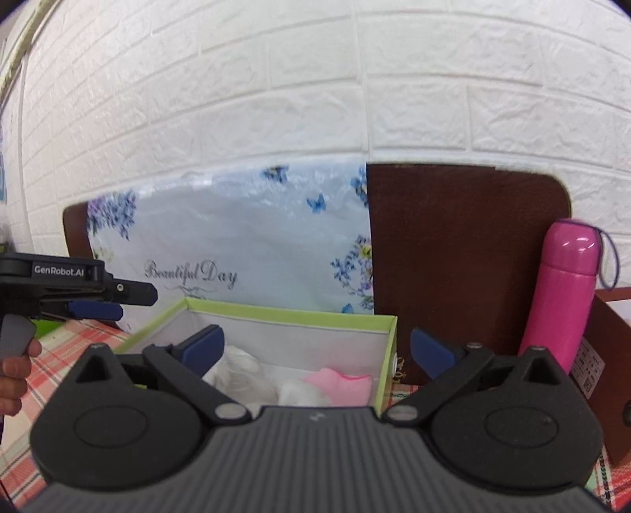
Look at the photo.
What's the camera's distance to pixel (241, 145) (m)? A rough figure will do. 0.31 m
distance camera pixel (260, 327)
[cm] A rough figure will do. 34 cm
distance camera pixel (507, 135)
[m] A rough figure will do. 0.23 m
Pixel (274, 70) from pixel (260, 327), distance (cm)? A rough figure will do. 30 cm
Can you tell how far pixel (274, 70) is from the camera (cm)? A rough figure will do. 27 cm
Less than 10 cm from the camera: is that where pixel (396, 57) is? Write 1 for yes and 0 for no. 0
